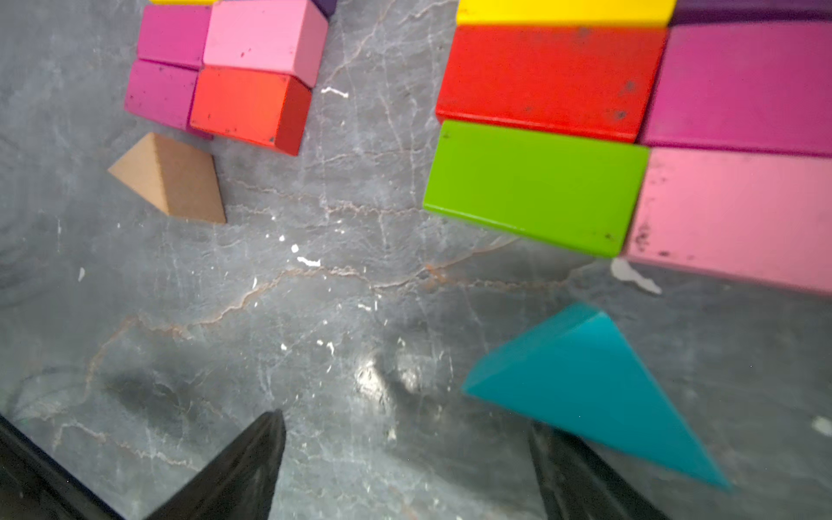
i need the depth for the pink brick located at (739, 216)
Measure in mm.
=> Depth: 72 millimetres.
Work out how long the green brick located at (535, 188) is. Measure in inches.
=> Around 2.4 inches, longest side.
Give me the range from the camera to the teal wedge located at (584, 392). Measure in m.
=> Close to 0.070 metres.
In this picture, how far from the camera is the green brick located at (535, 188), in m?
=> About 0.089 metres from the camera.
